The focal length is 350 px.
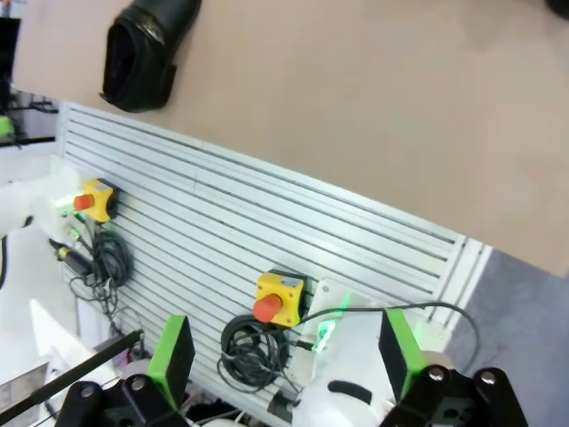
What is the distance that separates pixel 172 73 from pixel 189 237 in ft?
1.145

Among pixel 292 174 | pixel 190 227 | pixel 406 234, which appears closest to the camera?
pixel 406 234

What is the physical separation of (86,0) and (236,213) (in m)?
0.528

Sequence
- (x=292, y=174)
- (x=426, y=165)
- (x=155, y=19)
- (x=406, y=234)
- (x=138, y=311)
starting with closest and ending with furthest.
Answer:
1. (x=426, y=165)
2. (x=155, y=19)
3. (x=406, y=234)
4. (x=292, y=174)
5. (x=138, y=311)

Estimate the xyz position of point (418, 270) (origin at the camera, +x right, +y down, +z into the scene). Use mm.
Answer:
(212, 89, 527)

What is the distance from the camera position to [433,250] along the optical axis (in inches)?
20.13

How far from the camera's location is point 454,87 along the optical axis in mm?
335

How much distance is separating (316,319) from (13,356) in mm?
1422

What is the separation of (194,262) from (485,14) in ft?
2.191

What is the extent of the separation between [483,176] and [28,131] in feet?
9.946

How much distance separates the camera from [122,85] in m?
0.427

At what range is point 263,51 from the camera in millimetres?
414

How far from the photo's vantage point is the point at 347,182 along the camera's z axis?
0.410m

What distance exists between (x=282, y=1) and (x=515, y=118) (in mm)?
308

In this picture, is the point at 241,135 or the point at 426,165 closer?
the point at 426,165

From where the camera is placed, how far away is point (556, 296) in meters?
1.030

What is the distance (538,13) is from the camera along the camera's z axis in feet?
0.885

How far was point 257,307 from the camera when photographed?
547 mm

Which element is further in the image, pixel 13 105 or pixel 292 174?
pixel 13 105

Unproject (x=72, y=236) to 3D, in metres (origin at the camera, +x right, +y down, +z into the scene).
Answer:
(-0.551, 0.058, 0.806)

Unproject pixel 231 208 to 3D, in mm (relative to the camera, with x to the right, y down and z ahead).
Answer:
(-98, -10, 647)

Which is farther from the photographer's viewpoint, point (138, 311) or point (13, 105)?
point (13, 105)

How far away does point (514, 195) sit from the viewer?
33.1 centimetres
